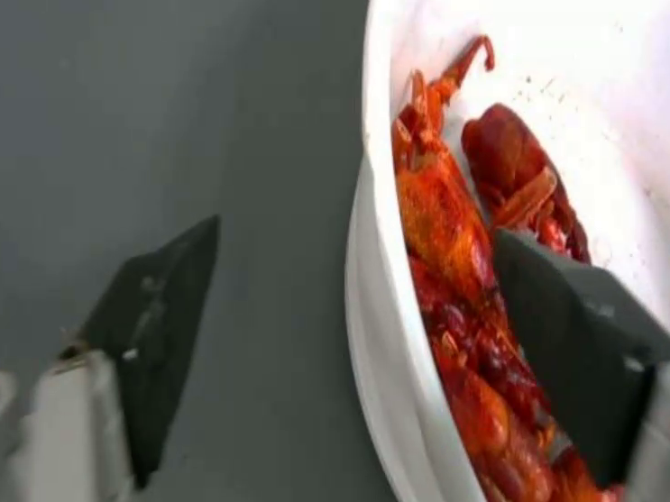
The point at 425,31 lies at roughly 18 cm from the camera.
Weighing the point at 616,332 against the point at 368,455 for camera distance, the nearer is the point at 616,332.
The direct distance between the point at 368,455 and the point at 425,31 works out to 13 cm.
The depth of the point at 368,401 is 17 cm.
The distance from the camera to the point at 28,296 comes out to 15 cm.
